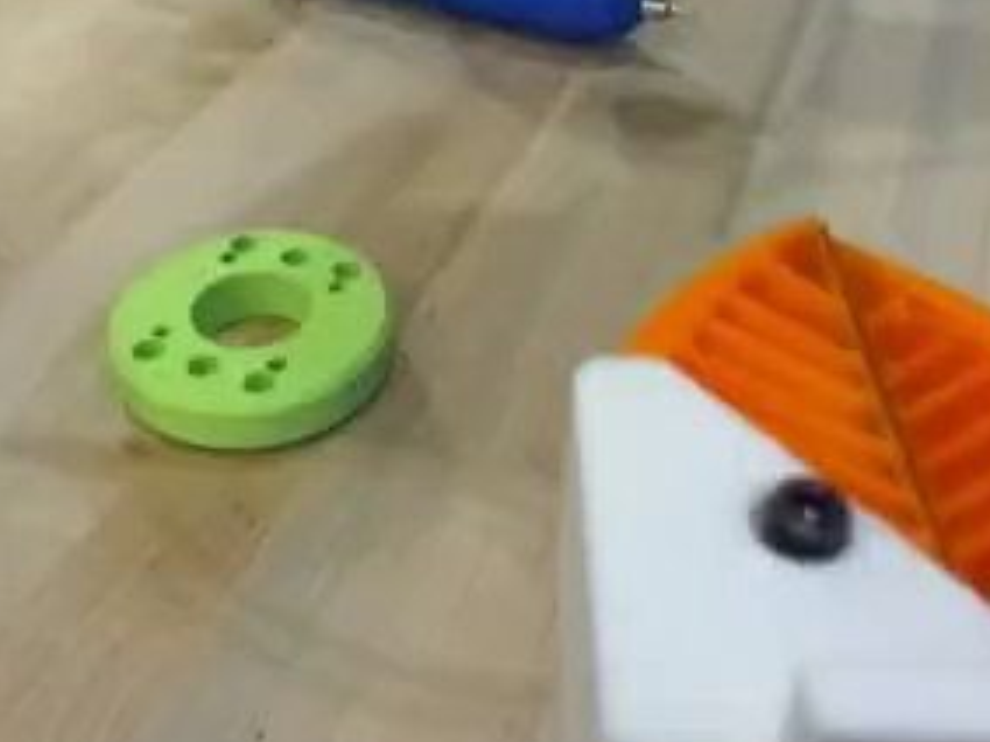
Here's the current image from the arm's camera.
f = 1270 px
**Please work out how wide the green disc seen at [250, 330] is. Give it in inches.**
3.4

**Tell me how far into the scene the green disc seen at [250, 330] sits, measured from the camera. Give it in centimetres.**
41.9

